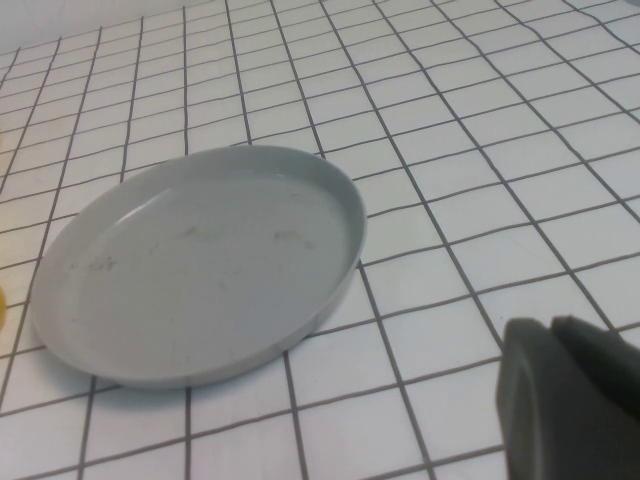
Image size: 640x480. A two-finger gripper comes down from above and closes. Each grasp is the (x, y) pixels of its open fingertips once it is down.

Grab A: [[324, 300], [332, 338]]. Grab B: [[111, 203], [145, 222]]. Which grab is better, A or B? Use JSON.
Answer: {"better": "B", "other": "off_balance"}

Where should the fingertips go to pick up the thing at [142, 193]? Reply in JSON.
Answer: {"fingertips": [[304, 296], [359, 331]]}

